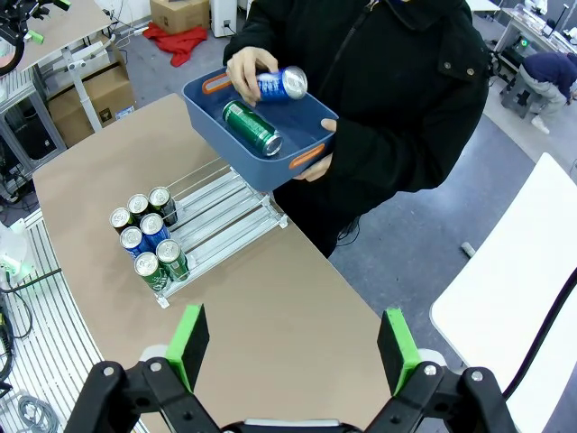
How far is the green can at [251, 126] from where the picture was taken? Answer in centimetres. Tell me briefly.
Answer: The green can at [251, 126] has a depth from the camera of 59.8 cm.
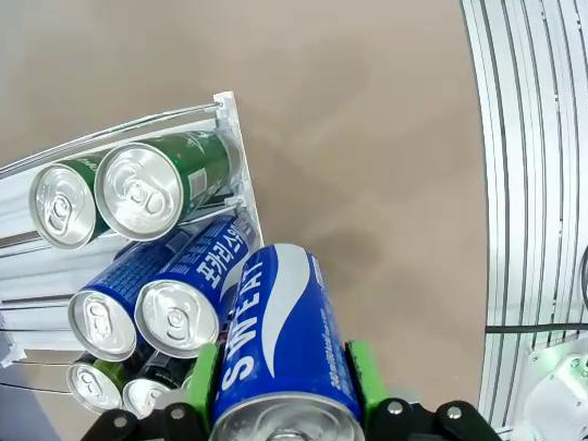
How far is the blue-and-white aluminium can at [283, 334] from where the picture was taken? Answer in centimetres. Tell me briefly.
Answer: The blue-and-white aluminium can at [283, 334] has a depth from the camera of 12.8 cm.
